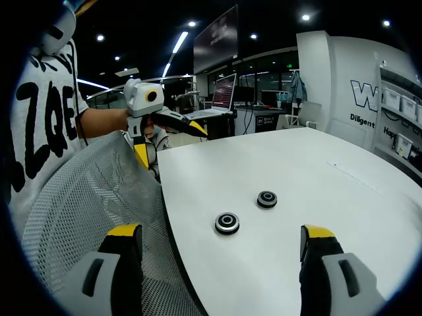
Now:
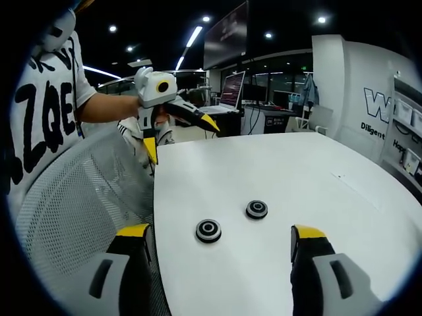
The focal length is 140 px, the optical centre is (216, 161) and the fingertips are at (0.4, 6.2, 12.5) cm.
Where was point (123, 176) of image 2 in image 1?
[124, 182]
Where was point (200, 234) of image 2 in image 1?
[219, 227]
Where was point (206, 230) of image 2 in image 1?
[225, 222]
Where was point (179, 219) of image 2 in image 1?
[194, 216]
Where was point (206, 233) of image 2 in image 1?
[226, 225]
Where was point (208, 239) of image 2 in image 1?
[228, 231]
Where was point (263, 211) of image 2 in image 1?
[273, 200]
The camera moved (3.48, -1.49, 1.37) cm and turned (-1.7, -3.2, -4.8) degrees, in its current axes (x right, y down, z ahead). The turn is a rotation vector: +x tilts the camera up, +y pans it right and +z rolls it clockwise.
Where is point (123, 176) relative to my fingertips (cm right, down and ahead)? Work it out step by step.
Same point in image 1: (124, 182)
Lens distortion: too large to triangulate
Depth ≈ 24.5 cm
Right of the camera ≈ -19.5 cm
Down from the camera ≈ 3.2 cm
From the fingertips = (right, down, depth) - fingertips = (-19.5, 3.2, 24.5) - (0.4, 6.2, 12.5) = (-19.9, -3.0, 12.0) cm
Between the fingers? no
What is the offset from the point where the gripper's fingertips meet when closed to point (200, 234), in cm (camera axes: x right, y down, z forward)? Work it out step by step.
Same point in image 1: (219, 227)
Lens distortion: too large to triangulate
Depth ≈ 20.2 cm
Right of the camera ≈ -2.7 cm
Down from the camera ≈ 11.8 cm
From the fingertips = (right, down, depth) - fingertips = (-2.7, 11.8, 20.2) - (0.4, 6.2, 12.5) = (-3.1, 5.6, 7.7) cm
Between the fingers? no
